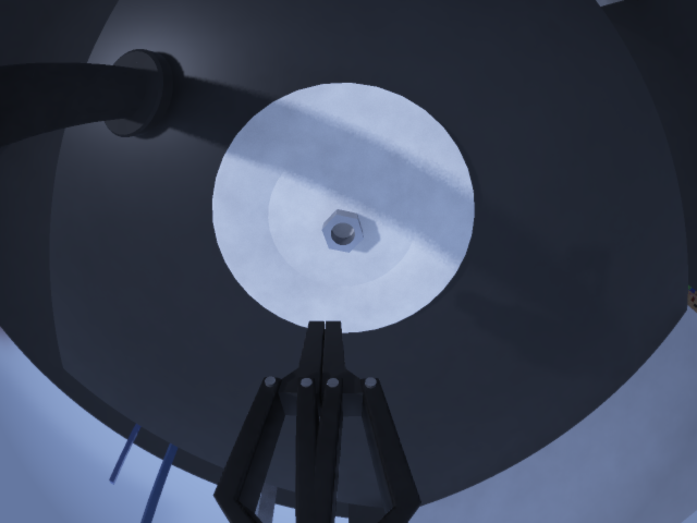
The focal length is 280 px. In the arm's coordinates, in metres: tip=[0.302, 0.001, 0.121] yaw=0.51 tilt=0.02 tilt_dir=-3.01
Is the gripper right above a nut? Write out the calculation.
Nut: at (342, 241)
Spot straight below the gripper: (335, 242)
Offset right in the image ≈ 0.007 m
Offset up in the image ≈ 0.004 m
Image right, in the arm's axes = (cos(yaw), sin(yaw)) = (cos(0.51), sin(0.51)) = (0.873, 0.488)
Image up, in the arm's axes = (-sin(yaw), cos(yaw)) = (-0.488, 0.873)
Move = offset right × image right + offset up × image up = 0.007 × (0.873, 0.488) + 0.004 × (-0.488, 0.873) = (0.004, 0.007) m
Goal = tip + move = (0.302, 0.001) + (0.004, 0.007) = (0.306, 0.008) m
Distance to move = √(0.004² + 0.007²) = 0.008 m
Lined up (within 0.02 m)? 0.008 < 0.02, so yes
